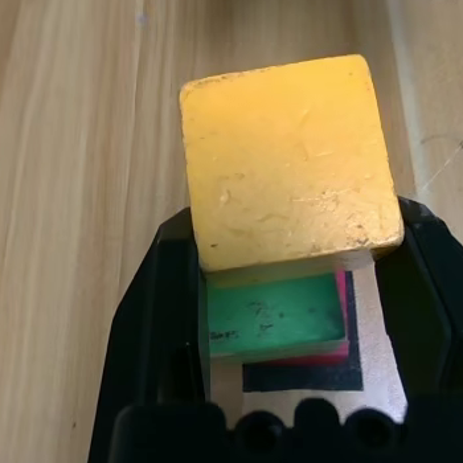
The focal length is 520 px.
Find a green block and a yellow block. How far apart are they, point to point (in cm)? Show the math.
Green block: at (287, 319), depth ~ 14.7 cm
Yellow block: at (287, 160), depth ~ 10.8 cm
Difference in the image plane ~ 4.3 cm
Depth difference = 14.7 - 10.8 = 3.9 cm
Total distance = sqrt(difference in the image plane**2 + depth difference**2) = sqrt(4.3**2 + 3.9**2) = 5.8 cm
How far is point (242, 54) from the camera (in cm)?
28.1
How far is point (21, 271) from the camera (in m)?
0.249
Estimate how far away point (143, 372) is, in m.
0.078
